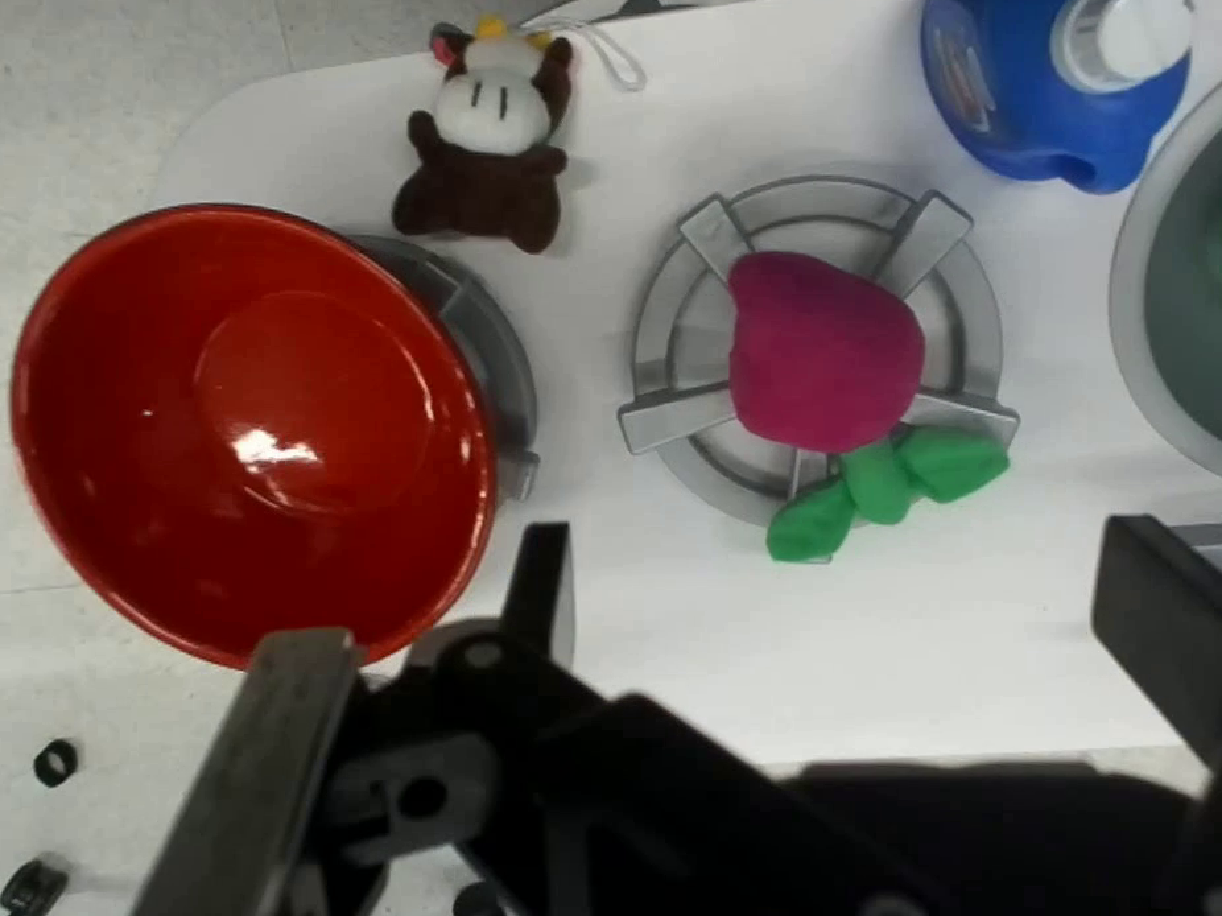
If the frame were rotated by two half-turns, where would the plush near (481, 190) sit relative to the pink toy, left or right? left
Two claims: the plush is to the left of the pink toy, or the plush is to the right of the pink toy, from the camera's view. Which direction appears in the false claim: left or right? right
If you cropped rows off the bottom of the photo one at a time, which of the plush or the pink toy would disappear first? the pink toy
